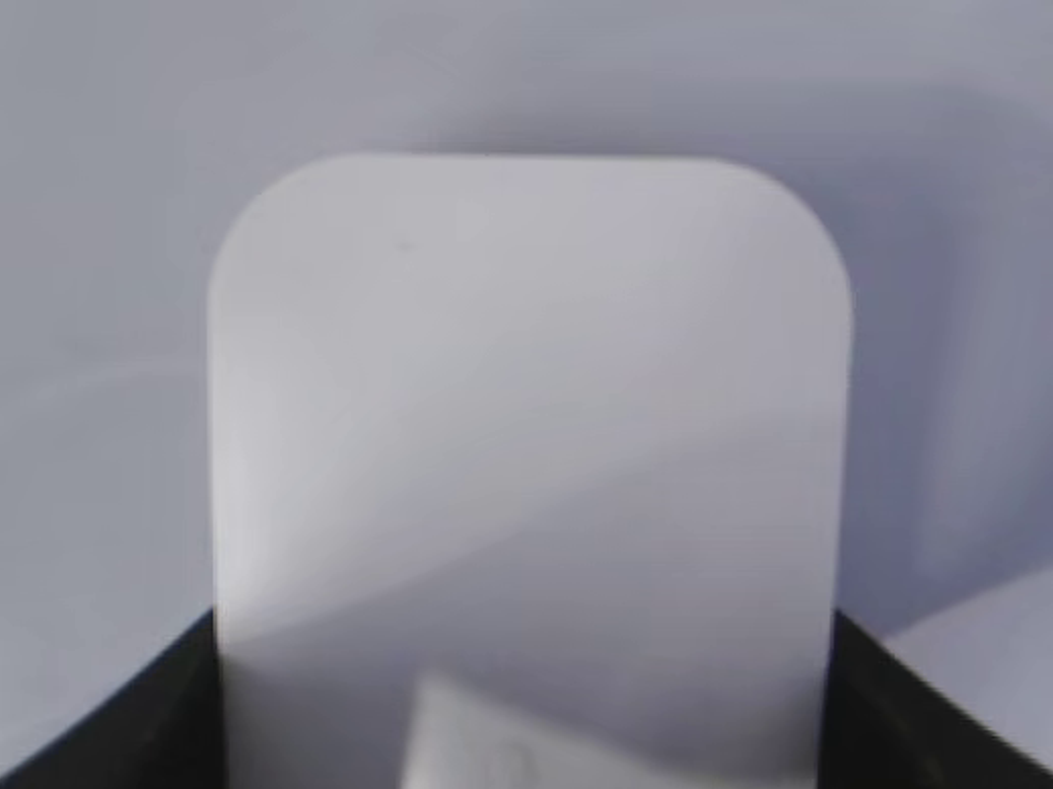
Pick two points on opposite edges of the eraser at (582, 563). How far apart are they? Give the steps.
Real size ≈ 6.1 cm
Endpoints: (214, 563), (834, 563)
Apparent size = 834 - 214 = 620 px
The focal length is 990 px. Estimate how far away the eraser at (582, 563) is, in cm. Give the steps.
Depth = focal length × real size / apparent size = 990 × 6.1 / 620 = 9.7 cm
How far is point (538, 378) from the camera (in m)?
0.094
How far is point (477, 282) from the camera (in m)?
0.093
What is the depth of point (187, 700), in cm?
9.3
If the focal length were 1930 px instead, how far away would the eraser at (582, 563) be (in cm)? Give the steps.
Depth = focal length × real size / apparent size = 1930 × 6.1 / 620 = 19.0 cm
